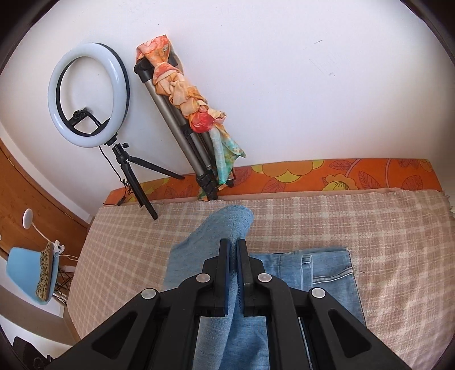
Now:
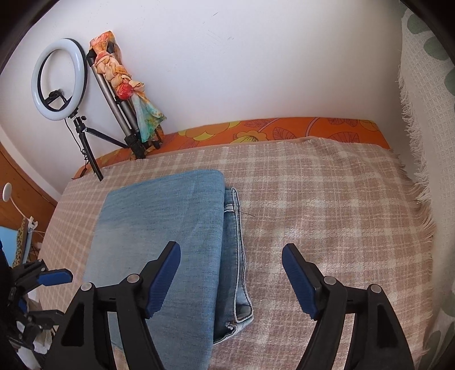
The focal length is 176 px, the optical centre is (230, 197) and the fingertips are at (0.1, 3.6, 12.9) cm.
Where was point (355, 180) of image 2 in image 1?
[425, 229]
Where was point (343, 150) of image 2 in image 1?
[418, 202]
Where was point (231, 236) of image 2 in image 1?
[353, 295]
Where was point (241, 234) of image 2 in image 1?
[358, 291]
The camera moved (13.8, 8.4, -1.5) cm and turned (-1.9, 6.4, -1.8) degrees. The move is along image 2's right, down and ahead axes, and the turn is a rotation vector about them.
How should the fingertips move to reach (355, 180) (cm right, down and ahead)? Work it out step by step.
Same point in image 1: (425, 229)
Lens distortion: too large to triangulate
Depth by eye ~ 20.1 cm
Right of the camera ~ 17.6 cm
Down from the camera ~ -2.5 cm
Offset = (right, down, depth) - fingertips = (17.6, -2.5, 20.1) - (0.1, 3.6, 12.9) = (17.5, -6.1, 7.2) cm
Between the fingers? no
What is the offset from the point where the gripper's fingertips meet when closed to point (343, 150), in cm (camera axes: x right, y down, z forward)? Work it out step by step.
Same point in image 1: (418, 202)
Lens distortion: too large to triangulate
Depth by eye ~ 22.3 cm
Right of the camera ~ 17.4 cm
Down from the camera ~ -7.3 cm
Offset = (right, down, depth) - fingertips = (17.4, -7.3, 22.3) - (0.1, 3.6, 12.9) = (17.3, -10.9, 9.4) cm
Between the fingers? no
